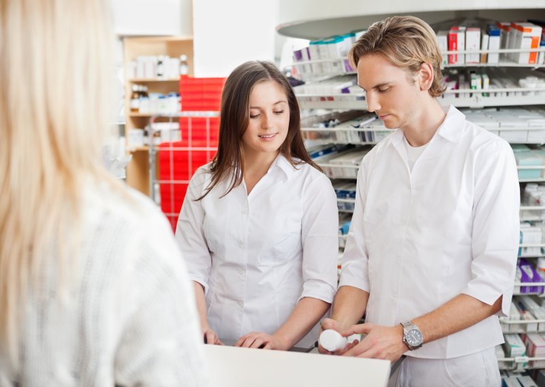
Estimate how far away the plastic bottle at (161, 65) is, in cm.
754.3
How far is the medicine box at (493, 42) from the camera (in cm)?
202.1
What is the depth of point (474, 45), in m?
2.010
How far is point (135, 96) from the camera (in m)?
7.742
